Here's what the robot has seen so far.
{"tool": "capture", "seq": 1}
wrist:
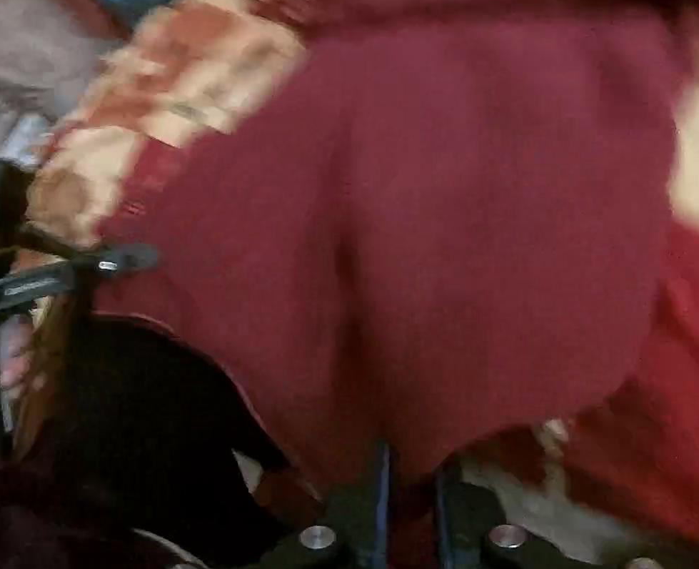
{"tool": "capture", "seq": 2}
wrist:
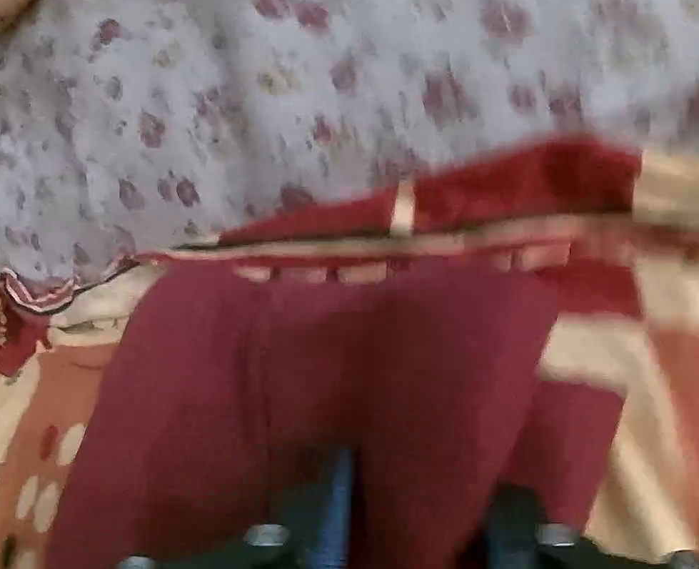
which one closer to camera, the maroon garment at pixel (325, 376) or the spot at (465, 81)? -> the maroon garment at pixel (325, 376)
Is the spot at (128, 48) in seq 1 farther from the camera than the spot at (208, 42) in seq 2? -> yes
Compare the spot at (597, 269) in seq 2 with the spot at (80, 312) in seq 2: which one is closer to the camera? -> the spot at (597, 269) in seq 2
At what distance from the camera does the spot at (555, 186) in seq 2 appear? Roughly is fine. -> 21 cm
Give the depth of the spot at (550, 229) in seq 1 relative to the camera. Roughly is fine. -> 15 cm
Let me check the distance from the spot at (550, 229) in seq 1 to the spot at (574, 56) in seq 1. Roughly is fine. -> 14 cm
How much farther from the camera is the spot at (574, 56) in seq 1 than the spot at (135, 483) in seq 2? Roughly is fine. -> 7 cm
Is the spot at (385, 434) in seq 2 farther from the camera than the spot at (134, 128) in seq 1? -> no
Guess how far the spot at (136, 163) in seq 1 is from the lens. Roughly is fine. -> 55 cm
